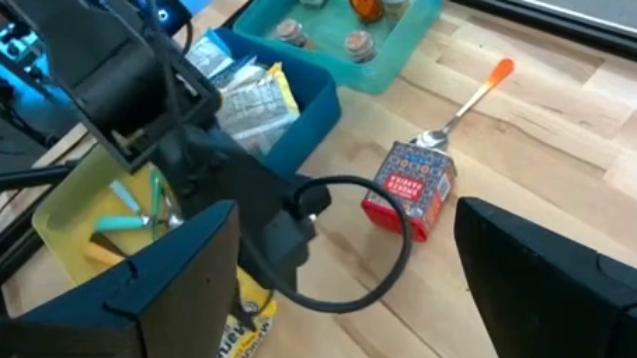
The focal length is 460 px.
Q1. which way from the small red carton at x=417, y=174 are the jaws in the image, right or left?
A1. Left.

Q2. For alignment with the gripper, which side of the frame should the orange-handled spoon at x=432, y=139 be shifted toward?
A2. Left.

